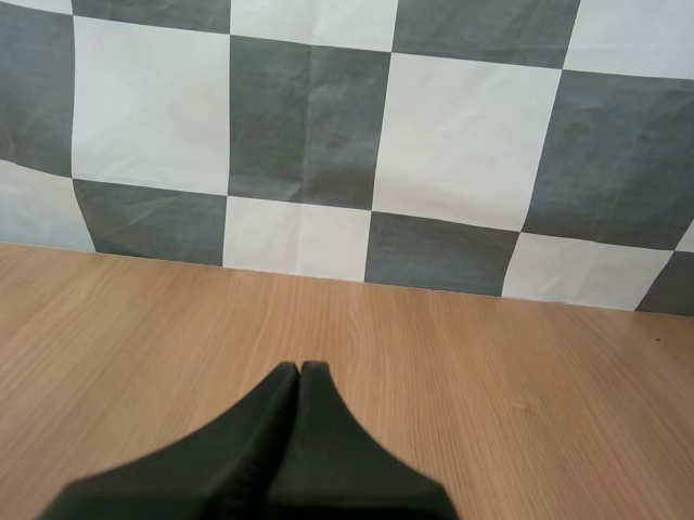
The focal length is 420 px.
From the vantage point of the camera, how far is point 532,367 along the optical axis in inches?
14.77

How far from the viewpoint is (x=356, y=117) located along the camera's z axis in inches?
16.48

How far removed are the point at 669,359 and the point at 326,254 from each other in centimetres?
35.8

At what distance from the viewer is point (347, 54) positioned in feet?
1.314

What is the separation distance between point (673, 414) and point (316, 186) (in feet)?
1.246

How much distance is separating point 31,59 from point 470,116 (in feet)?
1.420

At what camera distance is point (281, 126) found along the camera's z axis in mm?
428

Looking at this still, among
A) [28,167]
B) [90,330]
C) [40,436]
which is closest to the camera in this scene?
[40,436]

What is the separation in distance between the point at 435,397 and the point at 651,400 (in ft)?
0.622

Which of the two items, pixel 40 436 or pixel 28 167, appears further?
pixel 28 167

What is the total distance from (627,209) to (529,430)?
25.4 cm

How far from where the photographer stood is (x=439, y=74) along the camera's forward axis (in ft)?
1.299

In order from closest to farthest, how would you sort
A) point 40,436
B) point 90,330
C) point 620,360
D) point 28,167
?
point 40,436 → point 90,330 → point 620,360 → point 28,167

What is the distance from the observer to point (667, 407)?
347 mm

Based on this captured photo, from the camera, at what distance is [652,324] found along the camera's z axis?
45.7 cm

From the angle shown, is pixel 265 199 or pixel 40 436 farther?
pixel 265 199

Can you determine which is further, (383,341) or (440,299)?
(440,299)

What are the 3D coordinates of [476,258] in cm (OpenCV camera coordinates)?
(13.9, -0.7, 45.8)

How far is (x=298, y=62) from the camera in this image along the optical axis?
0.406 meters

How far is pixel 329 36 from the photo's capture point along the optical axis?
0.397m

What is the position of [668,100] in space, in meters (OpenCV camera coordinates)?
(0.287, -0.148, 0.375)

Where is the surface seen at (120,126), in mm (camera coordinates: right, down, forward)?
(-235, -143, 429)

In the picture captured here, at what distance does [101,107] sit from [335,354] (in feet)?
1.128
